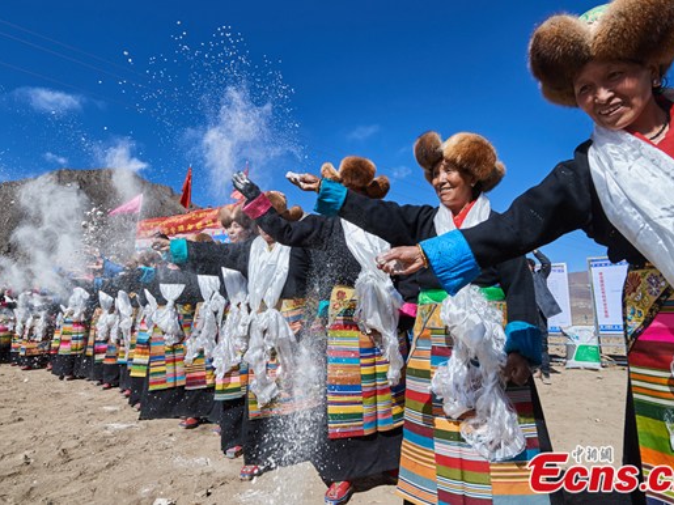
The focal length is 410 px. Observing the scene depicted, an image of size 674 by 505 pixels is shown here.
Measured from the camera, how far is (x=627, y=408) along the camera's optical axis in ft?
5.32

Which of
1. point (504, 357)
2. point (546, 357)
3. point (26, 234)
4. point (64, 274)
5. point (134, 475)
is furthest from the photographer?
point (26, 234)

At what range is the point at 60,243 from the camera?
112ft

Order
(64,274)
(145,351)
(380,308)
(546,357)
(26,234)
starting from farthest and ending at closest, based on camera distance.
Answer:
(26,234) > (64,274) > (546,357) > (145,351) > (380,308)

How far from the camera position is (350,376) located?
3273mm

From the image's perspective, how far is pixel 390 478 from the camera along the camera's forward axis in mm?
3741

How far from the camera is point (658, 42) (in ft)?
4.70

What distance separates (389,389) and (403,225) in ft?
5.05

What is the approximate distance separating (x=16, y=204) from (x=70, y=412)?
5655 centimetres

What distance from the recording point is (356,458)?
3283mm

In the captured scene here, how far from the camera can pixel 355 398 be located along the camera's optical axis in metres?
3.26

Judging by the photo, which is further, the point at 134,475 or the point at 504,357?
the point at 134,475

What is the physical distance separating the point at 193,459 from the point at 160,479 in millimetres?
544

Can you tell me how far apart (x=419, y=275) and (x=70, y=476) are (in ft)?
12.6

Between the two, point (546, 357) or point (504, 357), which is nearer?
point (504, 357)

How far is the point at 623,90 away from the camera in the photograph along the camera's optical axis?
1444mm

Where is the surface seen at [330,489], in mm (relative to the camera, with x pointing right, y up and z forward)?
(-54, -1881, 3270)

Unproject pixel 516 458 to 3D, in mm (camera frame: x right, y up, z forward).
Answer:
(824, -950, 1941)

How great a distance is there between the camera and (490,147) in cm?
244

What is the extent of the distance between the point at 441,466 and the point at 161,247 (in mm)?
3355

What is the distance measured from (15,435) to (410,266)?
6.21 m

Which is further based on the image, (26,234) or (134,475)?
(26,234)

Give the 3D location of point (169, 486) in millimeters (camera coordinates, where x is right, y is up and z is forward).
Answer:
(-1450, -2021, 3512)
